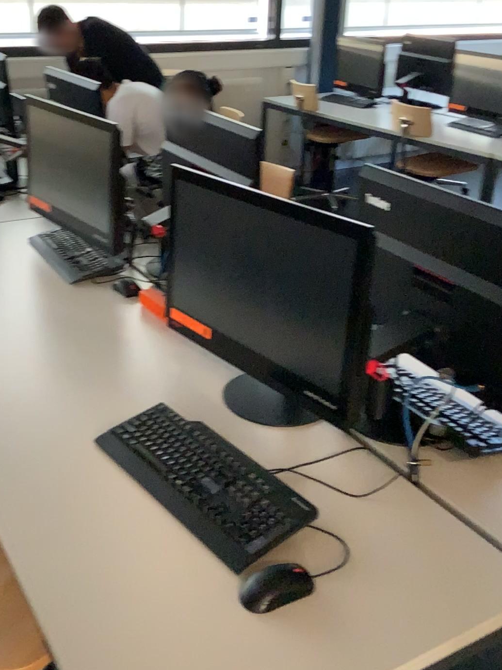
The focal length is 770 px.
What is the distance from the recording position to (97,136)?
7.49ft

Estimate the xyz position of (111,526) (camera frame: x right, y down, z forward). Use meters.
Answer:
(-0.23, 0.32, 1.31)

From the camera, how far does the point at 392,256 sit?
159 cm

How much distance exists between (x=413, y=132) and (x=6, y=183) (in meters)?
2.58

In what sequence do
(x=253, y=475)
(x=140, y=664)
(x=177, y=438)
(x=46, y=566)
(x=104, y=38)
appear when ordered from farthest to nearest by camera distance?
(x=104, y=38) > (x=177, y=438) > (x=253, y=475) > (x=46, y=566) > (x=140, y=664)

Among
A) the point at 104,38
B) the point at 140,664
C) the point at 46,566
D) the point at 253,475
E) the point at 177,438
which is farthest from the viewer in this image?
the point at 104,38

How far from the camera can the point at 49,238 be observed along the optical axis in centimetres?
259

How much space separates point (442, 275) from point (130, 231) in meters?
1.10

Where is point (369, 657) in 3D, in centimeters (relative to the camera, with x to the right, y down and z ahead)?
(16, 44, 111)

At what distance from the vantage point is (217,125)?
2304 mm

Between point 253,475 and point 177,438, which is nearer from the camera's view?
point 253,475

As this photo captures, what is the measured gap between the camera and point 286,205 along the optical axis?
1486mm

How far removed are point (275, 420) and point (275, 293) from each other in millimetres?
284

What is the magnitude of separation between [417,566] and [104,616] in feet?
1.62

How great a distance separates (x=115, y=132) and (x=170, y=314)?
60 cm

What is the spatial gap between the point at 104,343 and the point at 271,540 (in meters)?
0.83

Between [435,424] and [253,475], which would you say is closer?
[253,475]

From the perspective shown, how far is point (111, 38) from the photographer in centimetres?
437

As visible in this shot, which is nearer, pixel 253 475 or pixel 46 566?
pixel 46 566

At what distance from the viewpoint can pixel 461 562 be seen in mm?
1279

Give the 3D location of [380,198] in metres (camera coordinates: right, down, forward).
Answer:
(0.29, -0.30, 1.70)

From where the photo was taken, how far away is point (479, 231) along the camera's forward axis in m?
1.49

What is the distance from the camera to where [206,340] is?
1893 millimetres
